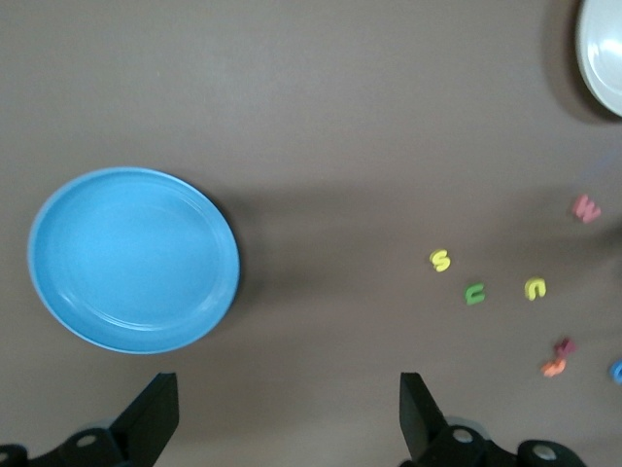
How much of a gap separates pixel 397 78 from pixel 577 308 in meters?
0.39

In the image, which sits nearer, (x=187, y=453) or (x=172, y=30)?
(x=172, y=30)

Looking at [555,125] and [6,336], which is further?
[555,125]

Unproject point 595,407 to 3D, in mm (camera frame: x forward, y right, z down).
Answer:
(559, 420, 253)

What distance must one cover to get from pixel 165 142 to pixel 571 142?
1.497 ft

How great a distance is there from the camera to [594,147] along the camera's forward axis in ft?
1.46

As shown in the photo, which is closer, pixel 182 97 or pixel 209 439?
pixel 182 97

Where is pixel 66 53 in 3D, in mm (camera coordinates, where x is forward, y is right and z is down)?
(341, -226, -168)

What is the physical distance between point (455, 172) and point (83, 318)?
1.423ft

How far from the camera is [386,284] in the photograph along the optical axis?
0.45 meters

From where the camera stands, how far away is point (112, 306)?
40.1cm

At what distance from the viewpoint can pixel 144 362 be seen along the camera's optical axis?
43.1 cm

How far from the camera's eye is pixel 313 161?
0.40m

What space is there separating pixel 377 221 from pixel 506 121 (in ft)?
0.60

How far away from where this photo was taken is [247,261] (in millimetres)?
418

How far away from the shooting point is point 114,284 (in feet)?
1.30

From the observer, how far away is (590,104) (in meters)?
0.43

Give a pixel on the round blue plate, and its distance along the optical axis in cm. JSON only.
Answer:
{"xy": [132, 259], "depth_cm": 39.2}
